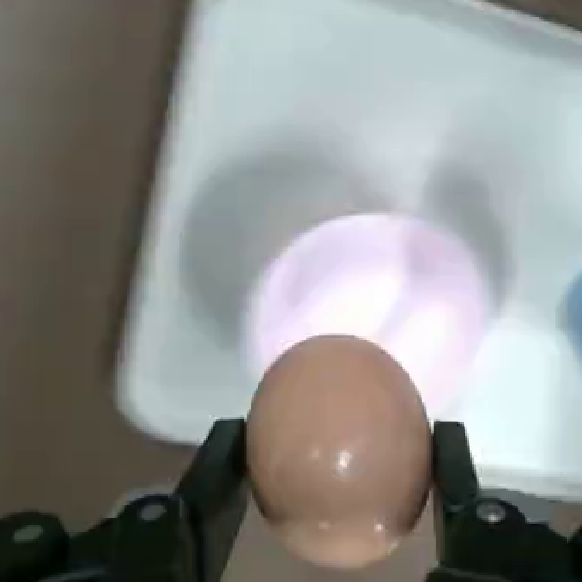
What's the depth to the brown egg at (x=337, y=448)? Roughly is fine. 5 inches.
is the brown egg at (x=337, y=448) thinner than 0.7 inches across Nope.
